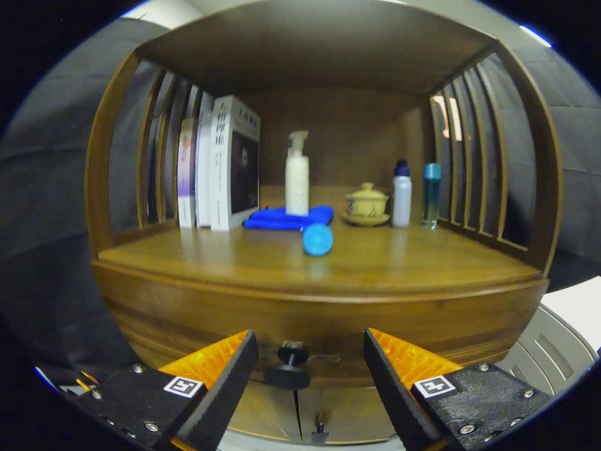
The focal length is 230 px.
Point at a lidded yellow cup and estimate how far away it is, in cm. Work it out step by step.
Position in the image: (366, 204)
Opposite edges: (348, 204), (386, 204)
Span in the image = 386 − 348 = 38 px
Real span ≈ 6.8 cm
Depth = focal length × real span ÷ span in the image = 230 × 6.8 ÷ 38 = 41.2 cm
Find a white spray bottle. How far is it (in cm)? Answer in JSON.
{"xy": [297, 176], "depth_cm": 39.1}
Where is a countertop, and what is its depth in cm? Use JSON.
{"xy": [345, 260], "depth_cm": 22.6}
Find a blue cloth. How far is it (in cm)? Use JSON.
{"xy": [286, 217], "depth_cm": 36.9}
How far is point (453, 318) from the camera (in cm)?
15.2
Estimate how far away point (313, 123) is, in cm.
45.9
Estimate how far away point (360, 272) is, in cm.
19.4
